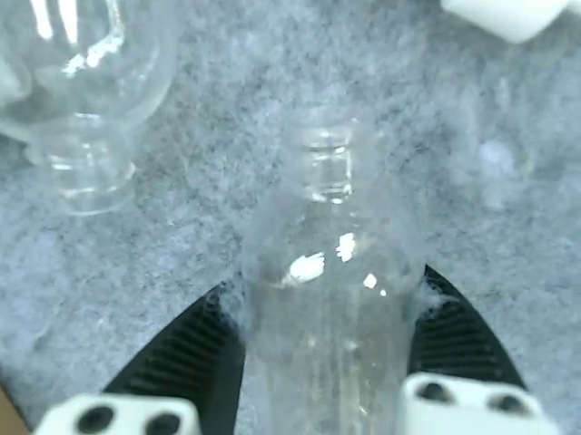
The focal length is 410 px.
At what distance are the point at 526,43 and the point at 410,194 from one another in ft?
0.141

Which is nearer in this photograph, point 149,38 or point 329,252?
point 149,38

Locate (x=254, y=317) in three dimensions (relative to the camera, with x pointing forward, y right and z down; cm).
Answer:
(11.7, -1.0, 2.9)

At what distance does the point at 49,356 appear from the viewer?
0.144 meters

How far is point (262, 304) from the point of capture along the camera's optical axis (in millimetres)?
117

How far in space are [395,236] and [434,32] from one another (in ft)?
0.176

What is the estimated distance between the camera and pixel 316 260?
11.7 centimetres

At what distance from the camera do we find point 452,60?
95 mm

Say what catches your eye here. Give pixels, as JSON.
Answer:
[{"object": "clear uncapped bottle", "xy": [331, 273]}]

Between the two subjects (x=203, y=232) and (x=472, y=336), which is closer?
(x=472, y=336)

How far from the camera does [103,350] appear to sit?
0.142 metres

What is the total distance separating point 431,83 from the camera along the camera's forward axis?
0.097m

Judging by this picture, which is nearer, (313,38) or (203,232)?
(313,38)

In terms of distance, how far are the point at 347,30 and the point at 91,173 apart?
0.247 ft

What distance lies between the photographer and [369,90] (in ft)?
0.323

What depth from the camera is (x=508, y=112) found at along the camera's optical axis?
3.92 inches

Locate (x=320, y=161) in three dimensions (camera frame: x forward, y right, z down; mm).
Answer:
(107, 8, -15)
